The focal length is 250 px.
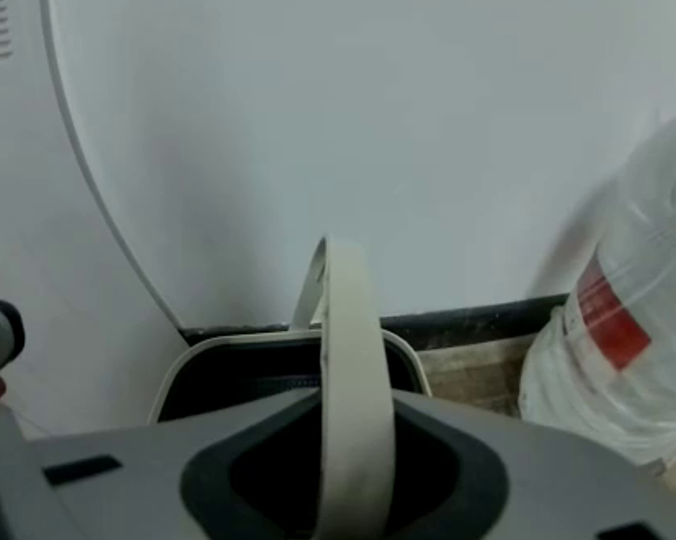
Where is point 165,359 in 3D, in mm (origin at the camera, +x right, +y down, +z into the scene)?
(-285, 149, 347)

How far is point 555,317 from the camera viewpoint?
0.29 m

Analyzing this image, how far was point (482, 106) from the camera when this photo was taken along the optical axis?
0.633 feet

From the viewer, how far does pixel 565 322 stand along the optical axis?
0.25m

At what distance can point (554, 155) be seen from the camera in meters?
0.21

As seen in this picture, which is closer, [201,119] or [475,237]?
[201,119]

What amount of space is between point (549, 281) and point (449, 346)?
8.22 inches

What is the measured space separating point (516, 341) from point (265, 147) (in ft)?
1.72

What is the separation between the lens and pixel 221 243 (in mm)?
286

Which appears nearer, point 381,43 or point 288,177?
point 381,43

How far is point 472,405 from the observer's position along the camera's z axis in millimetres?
344

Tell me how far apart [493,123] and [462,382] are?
1.269 feet

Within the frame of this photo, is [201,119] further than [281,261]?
No

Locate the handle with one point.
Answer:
[343,389]

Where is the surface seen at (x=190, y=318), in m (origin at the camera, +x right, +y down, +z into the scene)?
(-0.247, 0.083, 0.373)

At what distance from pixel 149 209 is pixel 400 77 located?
0.31 metres

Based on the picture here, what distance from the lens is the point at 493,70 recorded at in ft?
0.56

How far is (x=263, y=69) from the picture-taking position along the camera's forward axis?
175mm
